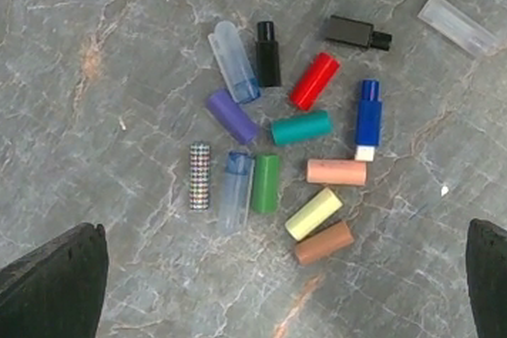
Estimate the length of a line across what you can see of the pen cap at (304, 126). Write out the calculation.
Real size ≈ 3.2 cm
Edge pixels: (270, 135), (331, 120)
Size in the image = √((331 − 270)² + (135 − 120)²) = 63 px
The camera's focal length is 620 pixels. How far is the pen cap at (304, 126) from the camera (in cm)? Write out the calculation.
Depth = focal length × real size ÷ size in the image = 620 × 3.2 ÷ 63 = 31.5 cm
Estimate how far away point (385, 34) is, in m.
0.32
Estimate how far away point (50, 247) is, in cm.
12.3
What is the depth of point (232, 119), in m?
0.32
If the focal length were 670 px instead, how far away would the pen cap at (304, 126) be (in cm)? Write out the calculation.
Depth = focal length × real size ÷ size in the image = 670 × 3.2 ÷ 63 = 34.0 cm
